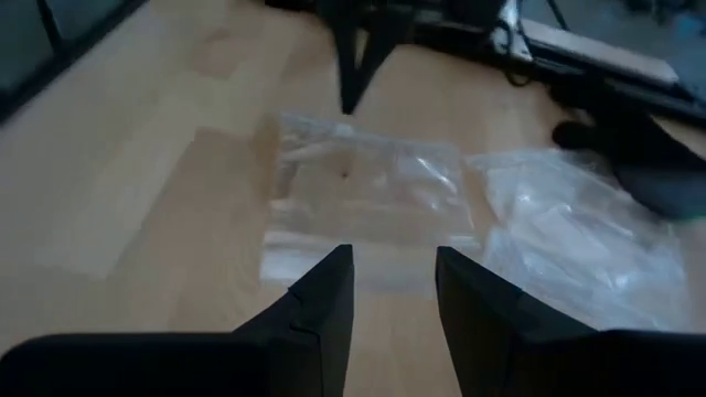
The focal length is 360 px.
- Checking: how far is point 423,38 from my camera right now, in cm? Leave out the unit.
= 45
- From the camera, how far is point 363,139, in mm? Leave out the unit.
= 327
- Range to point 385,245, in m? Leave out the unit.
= 0.26
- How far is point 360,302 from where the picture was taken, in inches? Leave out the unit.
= 9
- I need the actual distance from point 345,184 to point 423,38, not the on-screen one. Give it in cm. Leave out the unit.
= 26
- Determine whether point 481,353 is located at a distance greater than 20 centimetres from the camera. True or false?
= False
